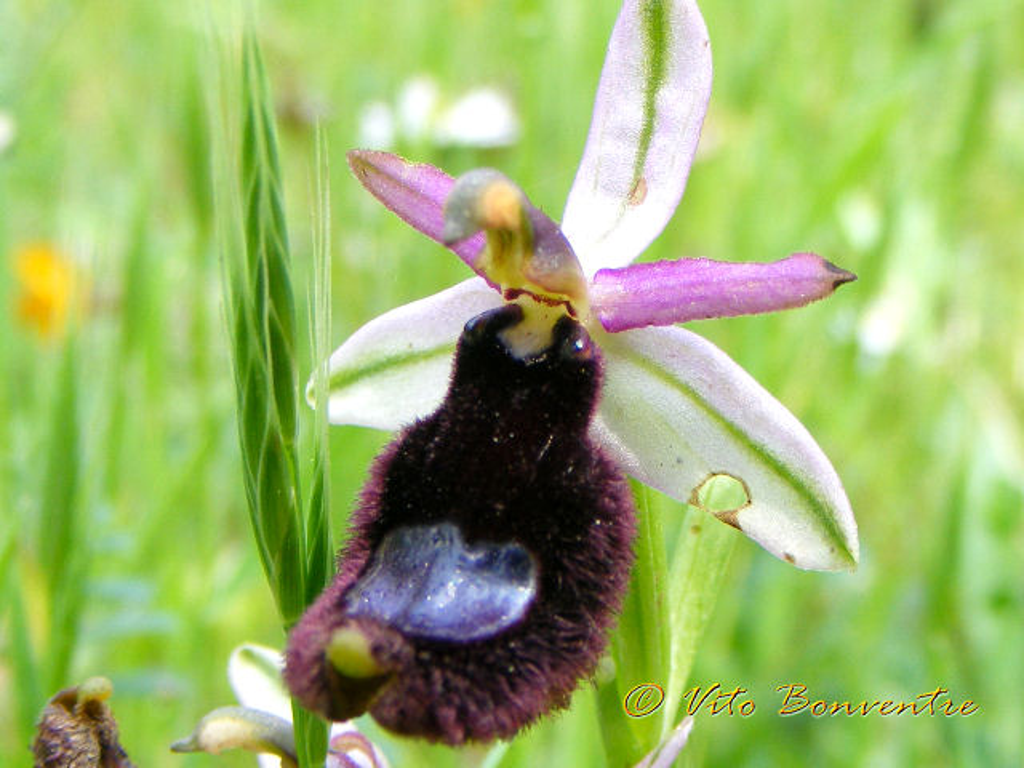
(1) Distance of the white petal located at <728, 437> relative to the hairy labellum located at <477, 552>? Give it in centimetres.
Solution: 1.4cm
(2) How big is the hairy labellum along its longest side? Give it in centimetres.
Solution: 1.8cm
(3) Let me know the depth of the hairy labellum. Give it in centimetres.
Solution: 8.1cm
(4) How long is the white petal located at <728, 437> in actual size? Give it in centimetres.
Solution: 1.4cm
